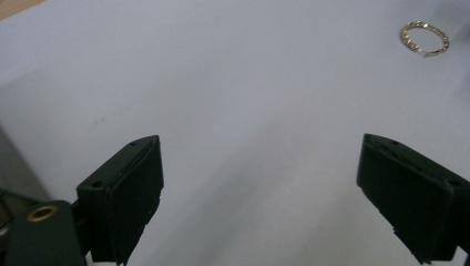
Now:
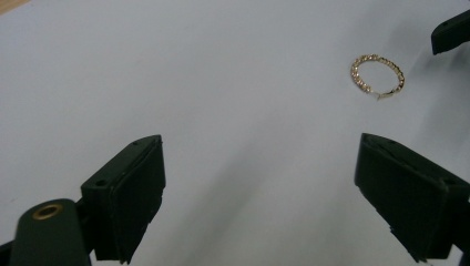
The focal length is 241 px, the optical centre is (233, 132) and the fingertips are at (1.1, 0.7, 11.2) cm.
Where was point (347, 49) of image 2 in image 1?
[396, 17]
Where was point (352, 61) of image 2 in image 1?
[401, 26]
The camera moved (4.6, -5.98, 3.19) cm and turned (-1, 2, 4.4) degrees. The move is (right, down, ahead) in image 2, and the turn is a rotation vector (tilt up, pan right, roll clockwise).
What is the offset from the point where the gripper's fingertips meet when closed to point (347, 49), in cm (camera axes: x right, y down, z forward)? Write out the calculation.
Same point in image 1: (396, 17)
Lens distortion: small
With the camera's turn undone = (396, 17) rotated by (1, -2, -4.4) degrees = (376, 3)
Disparity in y = 3 − 49 = -46 px
Pixels from centre = 3 − 132 = -129 px
Depth = (focal length × move down − pixels from centre × move ahead) / disparity = (241 × (-5.98) − (-129) × 3.19) / (-46) = (-1441.18 − (-411.51)) / (-46) = -1029.67 / (-46) = 22.4 cm
Right of the camera = (x − centre x) × depth / focal length = (347 − 233) × 22.4 / 241 = 10.6 cm
Down from the camera = (y − centre y) × depth / focal length = (49 − 132) × 22.4 / 241 = -7.7 cm
From the fingertips = (right, down, depth) − fingertips = (10.6, -7.7, 22.4) − (1.1, 0.7, 11.2) = (9.5, -8.4, 11.2) cm
Would closing now pinch that exact spot? no
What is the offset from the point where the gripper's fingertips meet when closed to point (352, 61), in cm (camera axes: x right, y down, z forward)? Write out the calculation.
Same point in image 1: (401, 26)
Lens distortion: small
With the camera's turn undone = (401, 26) rotated by (1, -2, -4.4) degrees = (382, 11)
Disparity in y = 11 − 61 = -50 px
Pixels from centre = 11 − 132 = -121 px
Depth = (focal length × move down − pixels from centre × move ahead) / disparity = (241 × (-5.98) − (-121) × 3.19) / (-50) = (-1441.18 − (-385.99)) / (-50) = -1055.19 / (-50) = 21.1 cm
Right of the camera = (x − centre x) × depth / focal length = (352 − 233) × 21.1 / 241 = 10.4 cm
Down from the camera = (y − centre y) × depth / focal length = (61 − 132) × 21.1 / 241 = -6.2 cm
From the fingertips = (right, down, depth) − fingertips = (10.4, -6.2, 21.1) − (1.1, 0.7, 11.2) = (9.3, -6.9, 9.9) cm
Would closing now pinch that exact spot? no
